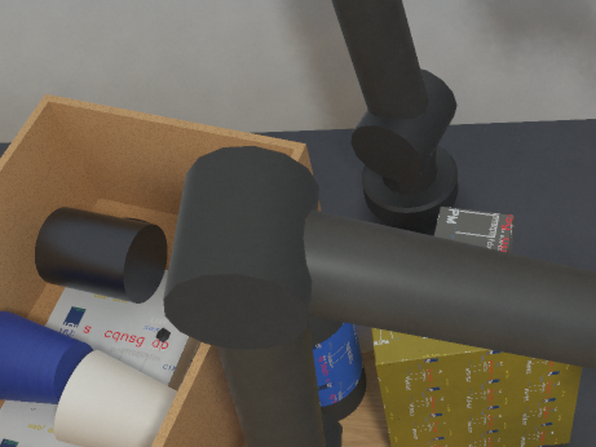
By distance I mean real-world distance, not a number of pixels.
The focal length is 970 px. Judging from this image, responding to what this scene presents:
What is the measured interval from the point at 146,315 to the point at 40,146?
0.21 m

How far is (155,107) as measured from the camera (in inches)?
57.71

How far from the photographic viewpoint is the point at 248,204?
0.50 m

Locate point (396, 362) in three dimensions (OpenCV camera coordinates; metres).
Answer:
(0.078, 0.110, 0.760)

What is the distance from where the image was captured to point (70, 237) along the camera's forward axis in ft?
3.31

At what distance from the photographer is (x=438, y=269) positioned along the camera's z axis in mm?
521

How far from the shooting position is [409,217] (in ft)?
3.51

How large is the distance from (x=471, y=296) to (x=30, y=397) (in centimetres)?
57.7

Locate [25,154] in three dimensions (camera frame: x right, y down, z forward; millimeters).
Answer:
(-282, -72, 1033)

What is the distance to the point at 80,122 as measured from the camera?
3.485 feet

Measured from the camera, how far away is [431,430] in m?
0.86

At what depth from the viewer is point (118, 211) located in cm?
116.7

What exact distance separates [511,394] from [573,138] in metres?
0.42

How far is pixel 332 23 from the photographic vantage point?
4.271 ft

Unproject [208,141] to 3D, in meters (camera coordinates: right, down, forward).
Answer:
(-0.091, -0.084, 1.003)
